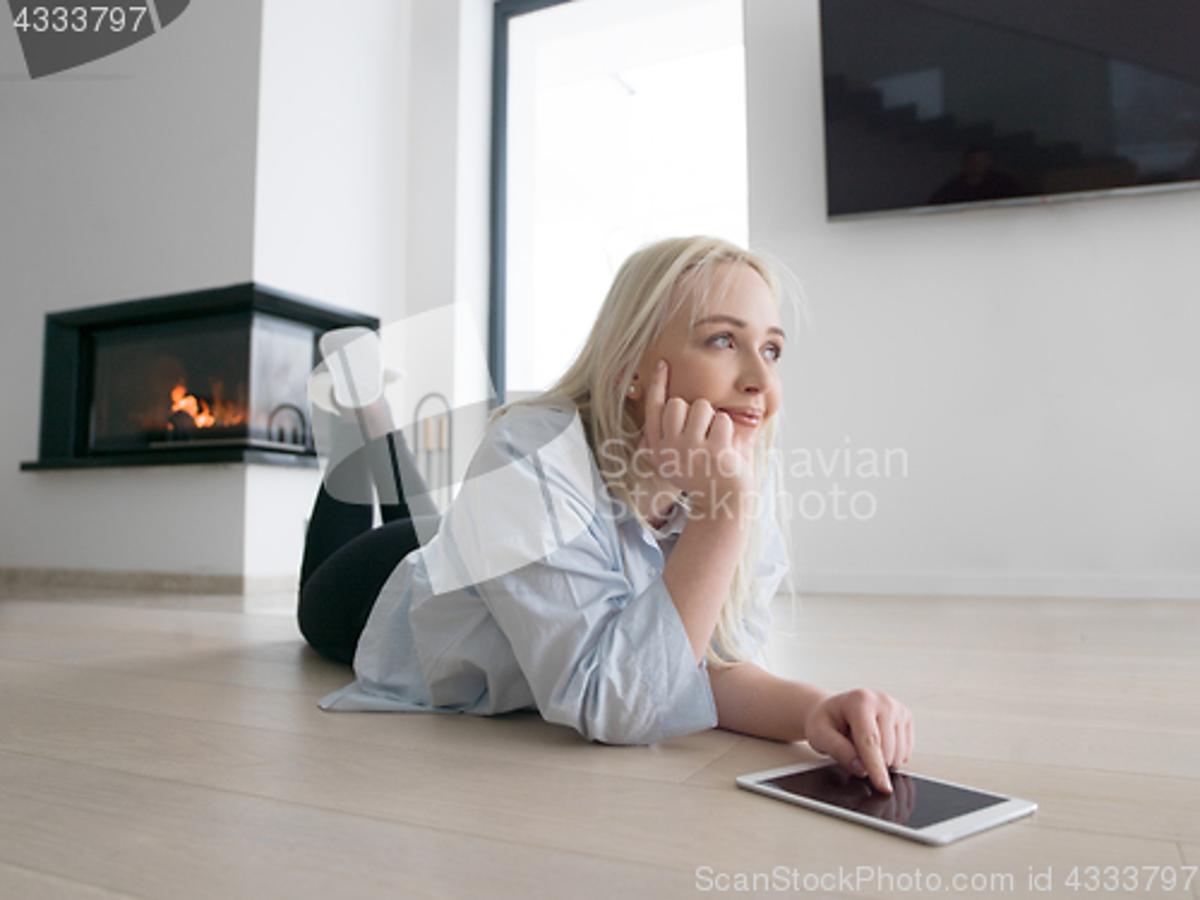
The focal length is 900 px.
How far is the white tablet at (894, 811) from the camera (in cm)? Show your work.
Edges: (737, 778), (1037, 806)
True size ~ 23.4 cm
Size in the image = sqrt((1037 - 737)**2 + (806 - 778)**2) = 301 px
Depth = focal length * true size / size in the image = 900 * 23.4 / 301 = 70.0 cm
